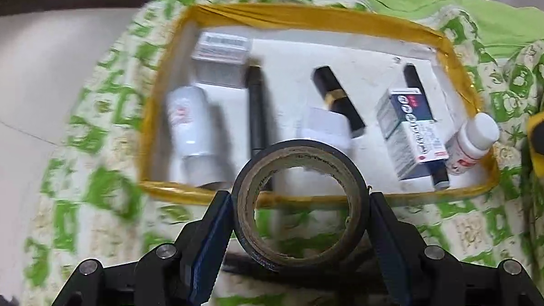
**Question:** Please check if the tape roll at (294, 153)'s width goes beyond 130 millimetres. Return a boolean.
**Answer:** False

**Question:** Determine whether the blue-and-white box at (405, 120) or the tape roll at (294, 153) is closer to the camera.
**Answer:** The tape roll is nearer the lens.

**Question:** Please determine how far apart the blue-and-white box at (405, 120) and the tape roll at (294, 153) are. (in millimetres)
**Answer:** Close to 136 millimetres.

